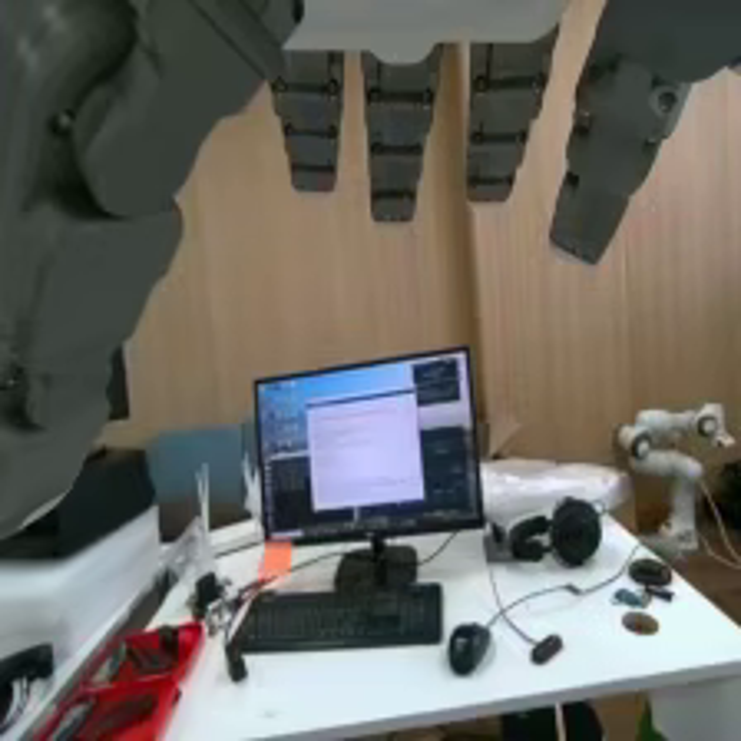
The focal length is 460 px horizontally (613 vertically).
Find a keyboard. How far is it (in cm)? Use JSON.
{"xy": [411, 616], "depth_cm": 90.9}
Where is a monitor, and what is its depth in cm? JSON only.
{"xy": [385, 448], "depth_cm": 108.1}
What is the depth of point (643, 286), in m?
2.616
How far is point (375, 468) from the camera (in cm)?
108.2
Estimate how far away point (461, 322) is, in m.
2.693
